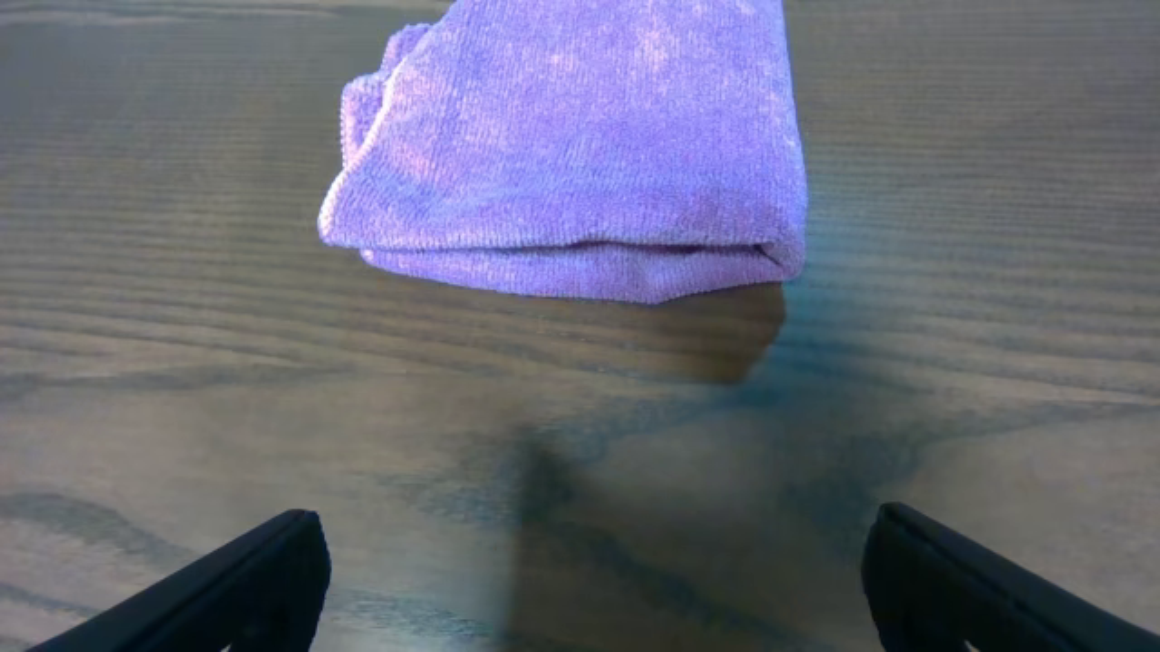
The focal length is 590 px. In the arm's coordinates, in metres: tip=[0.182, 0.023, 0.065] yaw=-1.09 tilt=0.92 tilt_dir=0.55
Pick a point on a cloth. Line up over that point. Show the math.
Cloth: pixel (573, 165)
Where the gripper would land: (604, 569)
Offset right in the image ≈ -0.006 m
Offset up in the image ≈ 0.114 m
Image right, in the arm's axes = (cos(yaw), sin(yaw)) = (cos(-1.09), sin(-1.09)) = (0.462, -0.887)
Image up, in the arm's axes = (-sin(yaw), cos(yaw)) = (0.887, 0.462)
Move = offset right · image right + offset up · image up = -0.006 · (0.462, -0.887) + 0.114 · (0.887, 0.462) = (0.098, 0.058) m
Target = tip + move = (0.182, 0.023) + (0.098, 0.058) = (0.280, 0.081) m
Length of the move = √(0.098² + 0.058²) = 0.114 m
Already lined up (within 0.02 m)? 0.114 ≥ 0.02, so no
